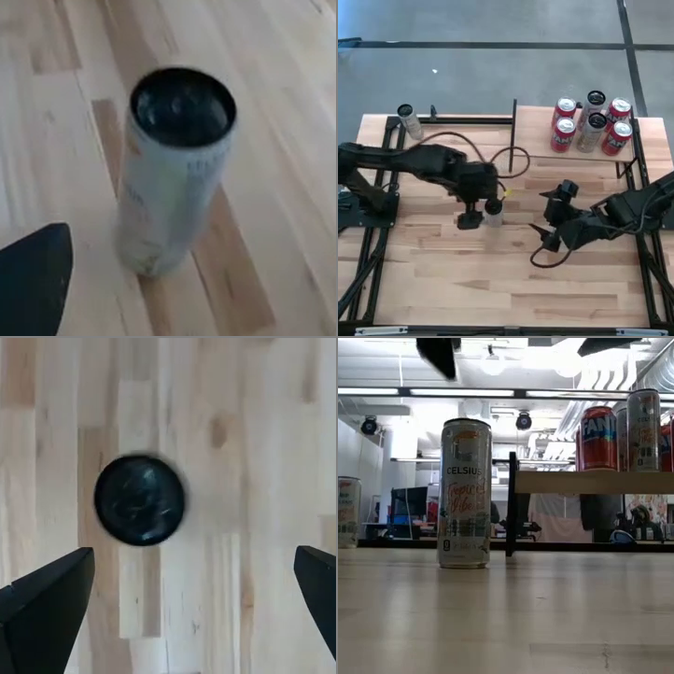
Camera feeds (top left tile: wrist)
Edge to edge, the can at column 167, row 176 spans 53 millimetres.
In camera coordinates, the can at column 167, row 176 has a depth of 248 millimetres.
